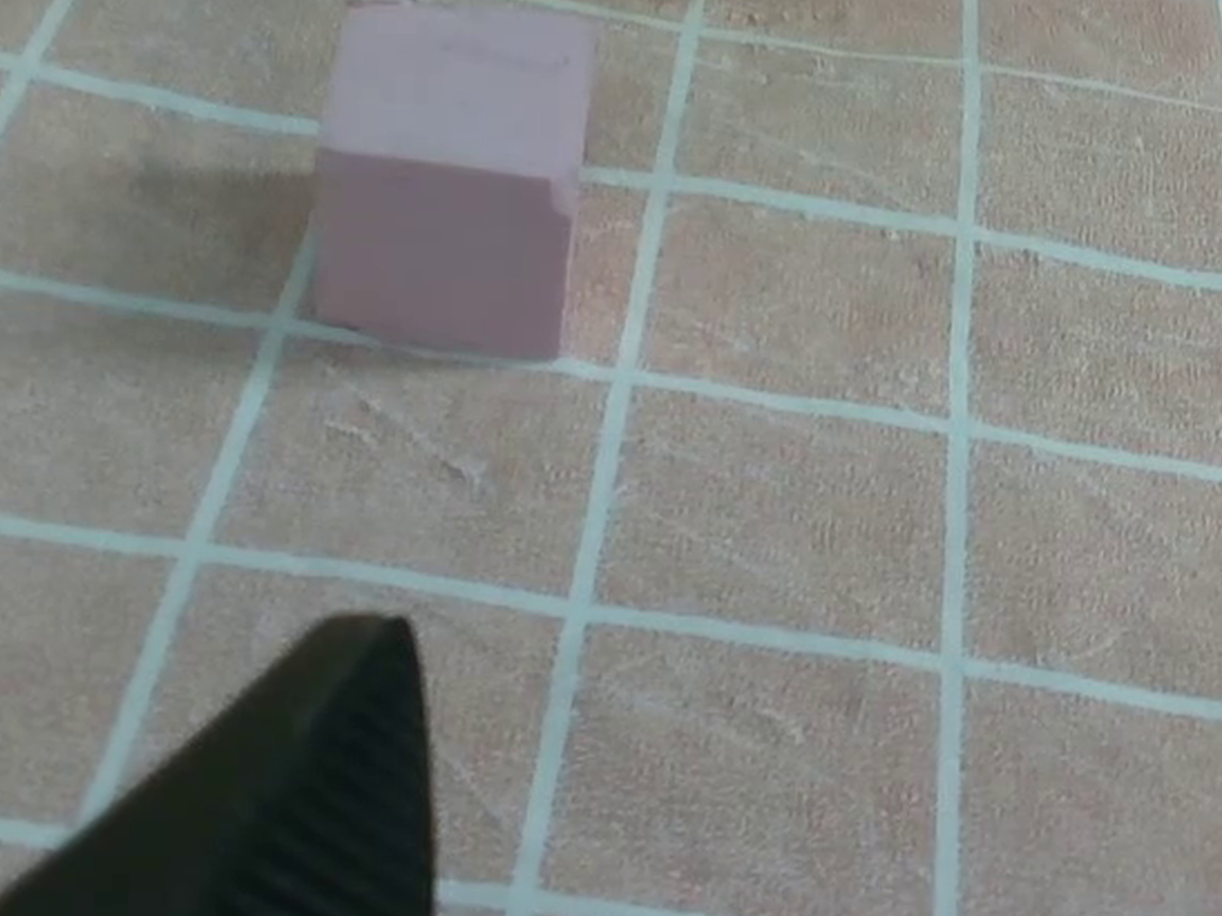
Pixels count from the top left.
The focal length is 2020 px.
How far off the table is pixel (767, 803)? Its height is 0 mm.
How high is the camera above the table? It's 217 mm up.
